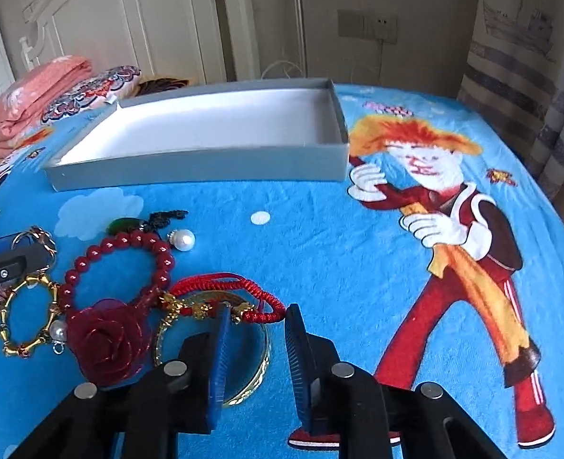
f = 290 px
### What's the depth to the red fabric rose at (x=106, y=342)? Roughly is fine. If something is missing from the image, reply not visible.
Roughly 109 millimetres.

### Pixel (x=78, y=219) — depth? Roughly is fine.
Roughly 205 millimetres.

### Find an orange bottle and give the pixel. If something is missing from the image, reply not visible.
not visible

### Where in the image can you see the grey tray? If something is missing from the image, reply not visible.
(x=205, y=165)

